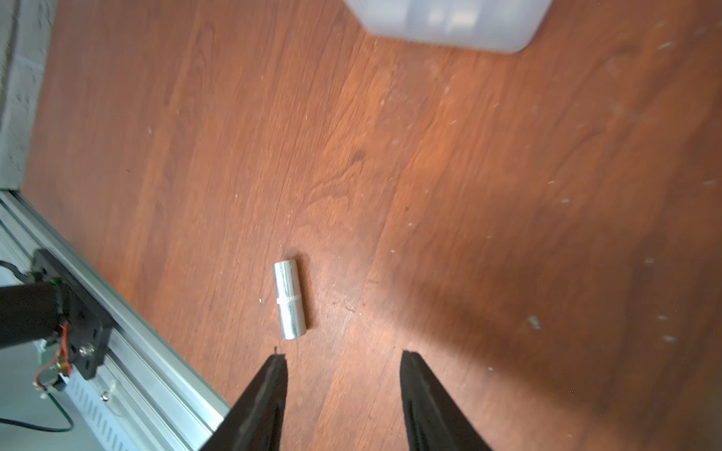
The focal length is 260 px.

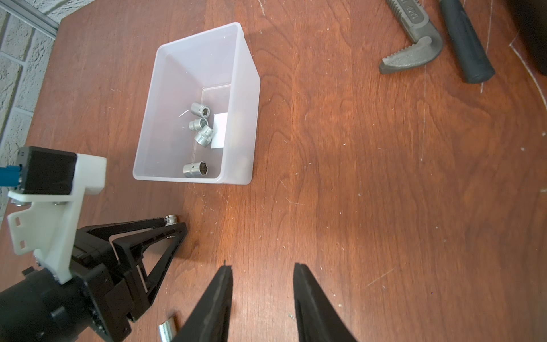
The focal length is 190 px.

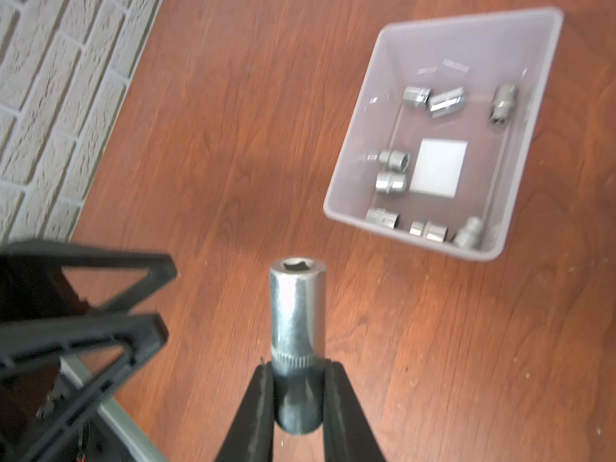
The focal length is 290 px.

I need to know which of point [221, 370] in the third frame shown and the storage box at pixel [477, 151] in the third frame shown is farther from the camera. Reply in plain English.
The farther one is point [221, 370] in the third frame shown.

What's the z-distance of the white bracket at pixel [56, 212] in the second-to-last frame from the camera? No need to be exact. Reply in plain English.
Its depth is about 0.14 metres.

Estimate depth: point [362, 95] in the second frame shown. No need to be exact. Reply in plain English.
0.20 metres.

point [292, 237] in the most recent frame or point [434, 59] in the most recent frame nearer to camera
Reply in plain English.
Point [434, 59] in the most recent frame is closer to the camera.

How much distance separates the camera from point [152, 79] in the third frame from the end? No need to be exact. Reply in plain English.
It's roughly 0.26 metres from the lens.

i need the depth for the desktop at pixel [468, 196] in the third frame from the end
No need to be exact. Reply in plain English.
The depth is 0.14 metres.

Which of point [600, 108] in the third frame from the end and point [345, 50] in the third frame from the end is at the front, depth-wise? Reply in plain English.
Point [600, 108] in the third frame from the end.

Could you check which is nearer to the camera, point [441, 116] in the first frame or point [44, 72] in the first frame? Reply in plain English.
Point [441, 116] in the first frame is in front.

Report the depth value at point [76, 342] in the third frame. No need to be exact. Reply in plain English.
Depth: 0.10 metres.

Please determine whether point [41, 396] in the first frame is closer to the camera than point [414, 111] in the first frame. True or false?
false

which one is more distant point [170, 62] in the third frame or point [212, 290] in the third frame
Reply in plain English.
Point [170, 62] in the third frame is the farther one.

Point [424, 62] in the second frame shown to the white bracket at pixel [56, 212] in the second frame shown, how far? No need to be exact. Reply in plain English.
Straight line: 0.32 metres.

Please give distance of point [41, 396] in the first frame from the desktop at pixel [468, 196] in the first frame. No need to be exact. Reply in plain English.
~0.51 metres

